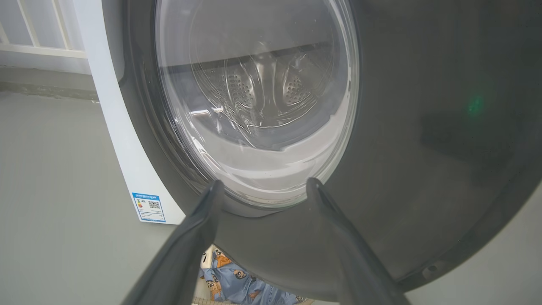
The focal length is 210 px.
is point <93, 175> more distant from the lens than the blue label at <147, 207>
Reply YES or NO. YES
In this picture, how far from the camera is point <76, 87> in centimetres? roughly 102.1 cm
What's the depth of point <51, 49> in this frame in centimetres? roughly 96.4 cm
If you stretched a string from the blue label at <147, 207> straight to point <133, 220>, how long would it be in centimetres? roughly 10.3 cm
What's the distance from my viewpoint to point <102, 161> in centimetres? roughly 75.9 cm
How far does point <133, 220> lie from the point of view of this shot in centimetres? roughly 58.3 cm
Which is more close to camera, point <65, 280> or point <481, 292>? point <65, 280>
